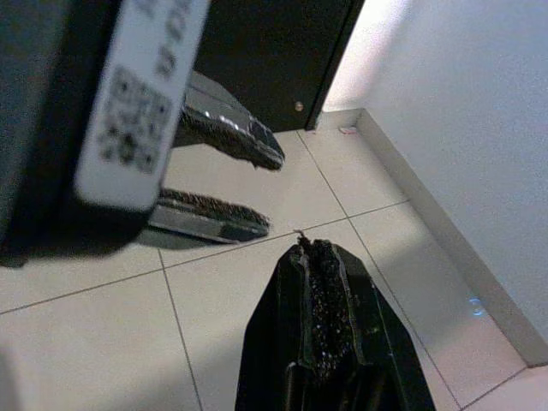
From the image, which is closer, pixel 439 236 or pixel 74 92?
pixel 74 92

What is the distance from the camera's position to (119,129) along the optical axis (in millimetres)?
89

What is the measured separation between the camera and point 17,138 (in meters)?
0.08

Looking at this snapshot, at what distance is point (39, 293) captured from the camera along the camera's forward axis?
789 millimetres

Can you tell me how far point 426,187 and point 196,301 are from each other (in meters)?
0.75

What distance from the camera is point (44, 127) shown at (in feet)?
0.27

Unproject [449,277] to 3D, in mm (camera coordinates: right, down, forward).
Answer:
(504, 227, 986)

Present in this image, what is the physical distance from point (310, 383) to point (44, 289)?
92.6cm

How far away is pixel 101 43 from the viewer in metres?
0.08

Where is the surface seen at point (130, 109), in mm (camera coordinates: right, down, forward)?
(-38, -24, 90)

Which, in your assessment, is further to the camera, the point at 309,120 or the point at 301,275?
the point at 309,120

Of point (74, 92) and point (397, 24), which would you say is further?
point (397, 24)

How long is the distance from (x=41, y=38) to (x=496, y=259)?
1063 millimetres

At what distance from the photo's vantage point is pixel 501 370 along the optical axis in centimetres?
86.2

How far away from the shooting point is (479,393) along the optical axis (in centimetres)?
82.2

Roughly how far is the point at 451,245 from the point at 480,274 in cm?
10.8

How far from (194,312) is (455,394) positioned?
0.65 m

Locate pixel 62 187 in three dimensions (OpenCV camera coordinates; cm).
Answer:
(-5.2, -0.3, 8.3)

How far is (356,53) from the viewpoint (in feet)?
3.35

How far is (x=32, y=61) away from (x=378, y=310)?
0.322 ft

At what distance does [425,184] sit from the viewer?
105.1cm
